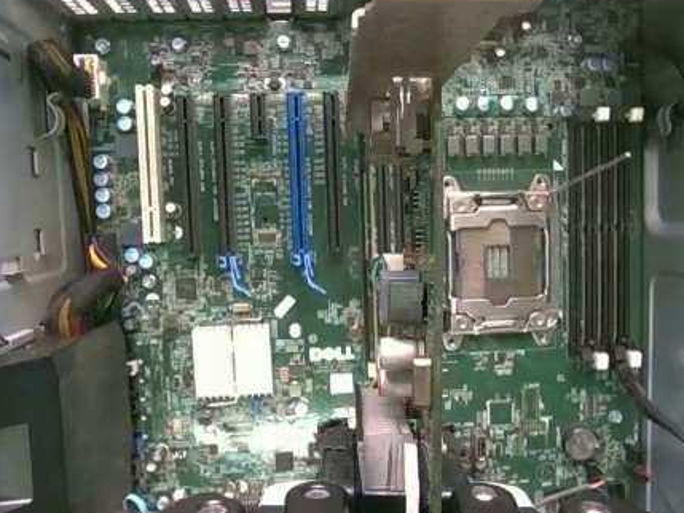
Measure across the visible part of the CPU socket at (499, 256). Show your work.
Physical size ≈ 8.3 cm
Endpoints: (498, 191), (502, 331)
Apparent size = √((502 - 498)² + (331 - 191)²) = 140 px
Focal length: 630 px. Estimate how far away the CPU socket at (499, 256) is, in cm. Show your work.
Distance from the camera = focal length · physical size / apparent size = 630 · 8.3 / 140 = 37.4 cm
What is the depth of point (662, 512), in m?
0.373
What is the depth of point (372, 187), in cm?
36.3
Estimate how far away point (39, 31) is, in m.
0.302
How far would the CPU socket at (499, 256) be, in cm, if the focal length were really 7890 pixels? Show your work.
Distance from the camera = focal length · physical size / apparent size = 7890 · 8.3 / 140 = 467.8 cm
